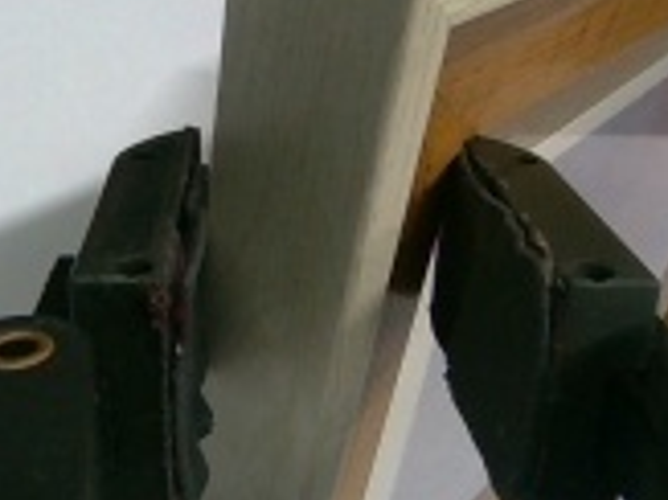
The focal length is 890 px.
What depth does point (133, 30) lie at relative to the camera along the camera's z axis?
0.335 meters

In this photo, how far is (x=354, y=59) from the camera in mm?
78

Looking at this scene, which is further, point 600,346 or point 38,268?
point 38,268

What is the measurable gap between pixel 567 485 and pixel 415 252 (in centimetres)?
3.0

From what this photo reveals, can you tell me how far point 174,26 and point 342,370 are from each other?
279 millimetres

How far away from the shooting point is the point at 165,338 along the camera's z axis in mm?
77

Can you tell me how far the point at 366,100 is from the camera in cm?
7.9

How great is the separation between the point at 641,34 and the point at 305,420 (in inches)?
3.82

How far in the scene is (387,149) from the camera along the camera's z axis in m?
0.080

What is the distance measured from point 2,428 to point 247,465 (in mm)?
50

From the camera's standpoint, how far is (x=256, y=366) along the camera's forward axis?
9.9cm

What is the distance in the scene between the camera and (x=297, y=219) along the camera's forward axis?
0.089 meters

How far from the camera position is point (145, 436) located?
7.9 cm

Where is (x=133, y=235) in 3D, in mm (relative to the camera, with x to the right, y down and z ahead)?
(-19, -1, 82)

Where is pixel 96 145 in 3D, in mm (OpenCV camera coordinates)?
(-81, -35, 294)

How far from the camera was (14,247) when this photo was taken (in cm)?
25.8

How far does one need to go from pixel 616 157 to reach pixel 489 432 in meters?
0.107

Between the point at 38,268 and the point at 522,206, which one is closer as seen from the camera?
the point at 522,206

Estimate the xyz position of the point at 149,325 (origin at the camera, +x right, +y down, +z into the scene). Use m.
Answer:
(-0.016, 0.006, 0.076)

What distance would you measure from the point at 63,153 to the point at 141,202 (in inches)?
8.32
